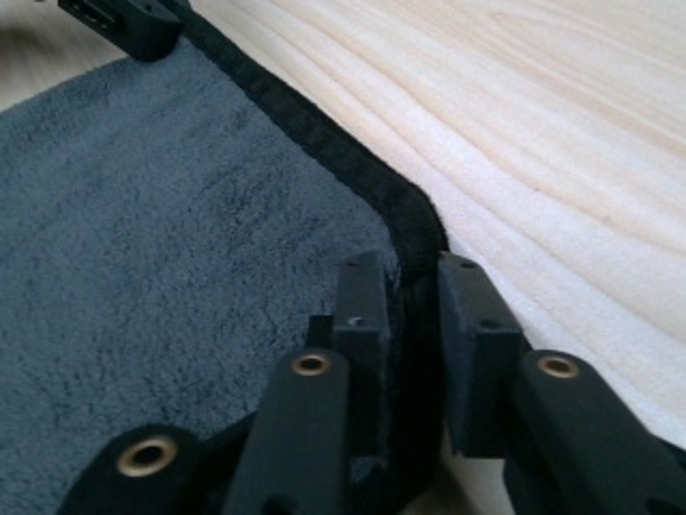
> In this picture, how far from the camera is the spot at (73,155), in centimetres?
16.2
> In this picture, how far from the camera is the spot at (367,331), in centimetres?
7.2
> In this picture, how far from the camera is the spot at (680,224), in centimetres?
11.5
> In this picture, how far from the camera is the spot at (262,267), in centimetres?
10.8
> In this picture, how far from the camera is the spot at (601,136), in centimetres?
13.5
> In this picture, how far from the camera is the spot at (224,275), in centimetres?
10.9
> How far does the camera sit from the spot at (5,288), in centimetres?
12.2
